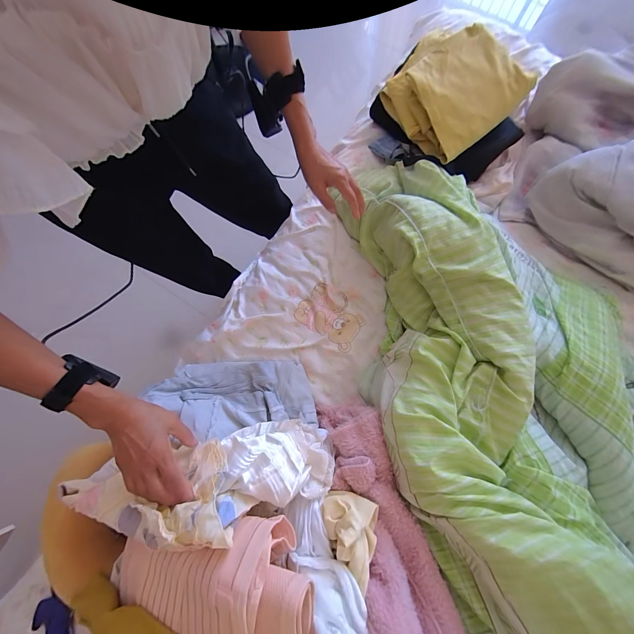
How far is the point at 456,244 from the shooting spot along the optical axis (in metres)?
0.483

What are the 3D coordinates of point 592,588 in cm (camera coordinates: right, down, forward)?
(32.1, 31.7, 33.0)

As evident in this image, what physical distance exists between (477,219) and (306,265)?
0.333 metres

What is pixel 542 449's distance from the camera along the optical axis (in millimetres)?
448

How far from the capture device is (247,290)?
60.1 centimetres

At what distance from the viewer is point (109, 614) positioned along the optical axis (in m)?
0.360

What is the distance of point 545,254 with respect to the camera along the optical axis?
0.641m

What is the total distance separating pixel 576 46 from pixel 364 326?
119.5 cm

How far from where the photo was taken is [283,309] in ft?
1.935

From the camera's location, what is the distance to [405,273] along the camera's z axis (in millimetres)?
545

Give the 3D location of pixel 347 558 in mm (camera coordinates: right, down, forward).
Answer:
(42, 331, 387)

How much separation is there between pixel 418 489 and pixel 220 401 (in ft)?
1.141

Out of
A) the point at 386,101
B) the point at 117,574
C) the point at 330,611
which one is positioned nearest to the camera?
the point at 330,611

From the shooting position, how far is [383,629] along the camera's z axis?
0.340 m

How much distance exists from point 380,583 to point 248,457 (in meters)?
0.241

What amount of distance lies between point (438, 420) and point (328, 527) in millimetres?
220

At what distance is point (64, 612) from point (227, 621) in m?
0.374

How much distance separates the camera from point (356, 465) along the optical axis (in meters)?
0.441

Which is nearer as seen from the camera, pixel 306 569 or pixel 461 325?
pixel 306 569

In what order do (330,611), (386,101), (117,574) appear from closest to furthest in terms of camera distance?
(330,611), (117,574), (386,101)

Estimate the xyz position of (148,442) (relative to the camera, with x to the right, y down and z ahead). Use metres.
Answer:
(-0.212, 0.158, 0.356)

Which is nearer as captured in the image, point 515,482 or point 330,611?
point 330,611

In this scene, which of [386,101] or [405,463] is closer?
[405,463]
